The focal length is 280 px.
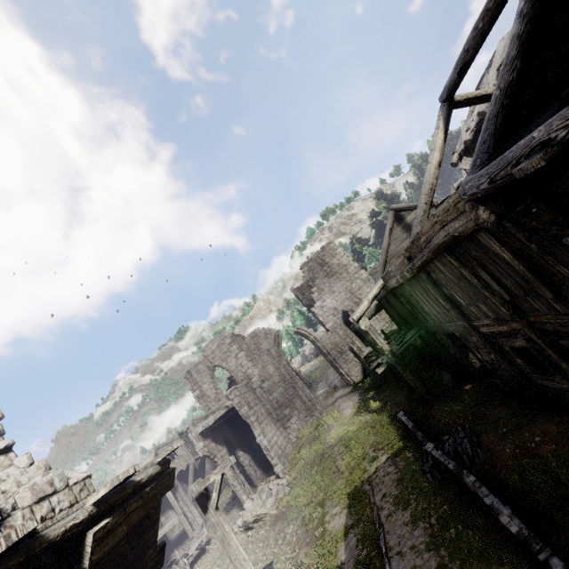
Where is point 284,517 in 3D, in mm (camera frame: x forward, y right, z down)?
(13938, -22, 11433)

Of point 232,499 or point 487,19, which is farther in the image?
point 232,499

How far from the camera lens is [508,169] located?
3.93 metres

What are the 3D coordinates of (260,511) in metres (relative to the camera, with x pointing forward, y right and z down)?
(15.09, -1.25, 12.05)

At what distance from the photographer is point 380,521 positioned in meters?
8.82

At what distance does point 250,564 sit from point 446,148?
8347 centimetres

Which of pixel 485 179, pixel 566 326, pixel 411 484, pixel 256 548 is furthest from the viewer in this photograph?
pixel 256 548

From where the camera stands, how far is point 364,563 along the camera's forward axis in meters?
7.94

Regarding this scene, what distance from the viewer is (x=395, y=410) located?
48.1ft

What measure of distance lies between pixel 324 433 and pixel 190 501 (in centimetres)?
1618

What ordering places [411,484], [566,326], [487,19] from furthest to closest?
1. [411,484]
2. [487,19]
3. [566,326]

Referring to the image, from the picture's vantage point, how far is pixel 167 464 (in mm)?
6859

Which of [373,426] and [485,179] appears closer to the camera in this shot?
[485,179]

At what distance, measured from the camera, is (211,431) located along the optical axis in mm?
20906

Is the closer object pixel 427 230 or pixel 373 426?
pixel 427 230

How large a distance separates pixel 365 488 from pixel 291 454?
1095 centimetres

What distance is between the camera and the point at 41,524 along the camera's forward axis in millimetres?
5738

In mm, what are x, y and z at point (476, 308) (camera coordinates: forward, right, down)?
(7891, 5314, 678)

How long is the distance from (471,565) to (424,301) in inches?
298

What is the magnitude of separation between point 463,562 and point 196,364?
77.0ft

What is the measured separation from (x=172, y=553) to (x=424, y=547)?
27.0m

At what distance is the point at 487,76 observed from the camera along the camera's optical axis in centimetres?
2048

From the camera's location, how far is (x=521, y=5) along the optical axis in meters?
5.27
